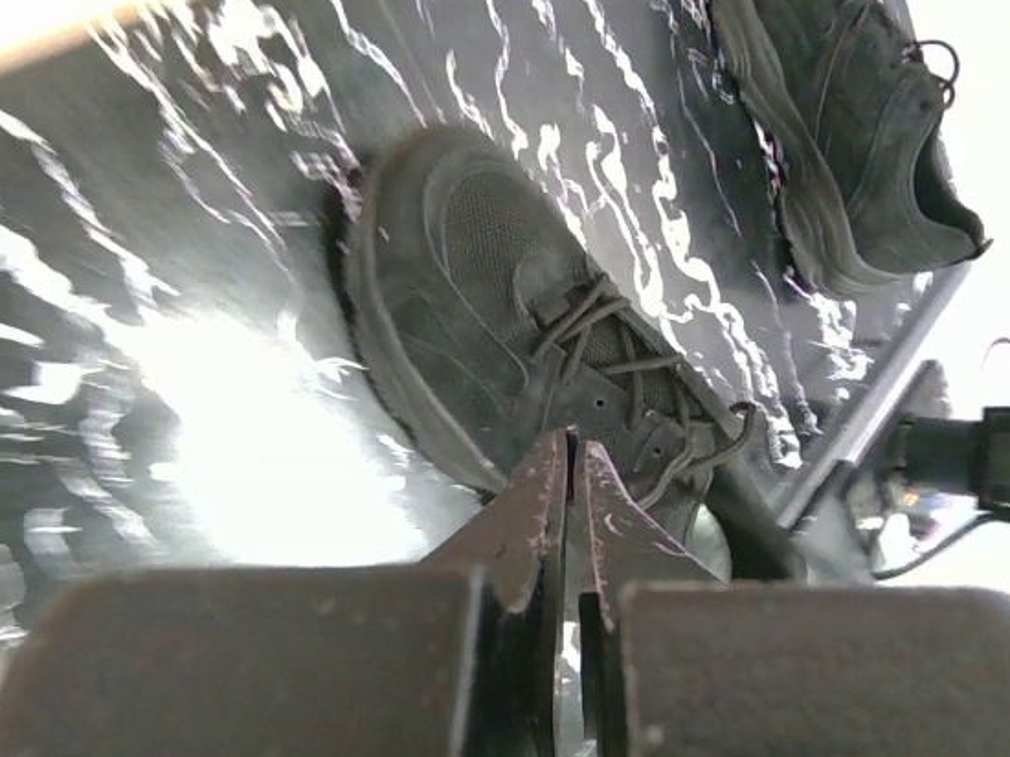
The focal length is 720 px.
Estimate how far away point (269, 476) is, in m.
0.28
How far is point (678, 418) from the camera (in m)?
0.29
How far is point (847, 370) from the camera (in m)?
0.57
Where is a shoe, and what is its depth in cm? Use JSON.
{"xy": [832, 79], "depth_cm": 43.9}
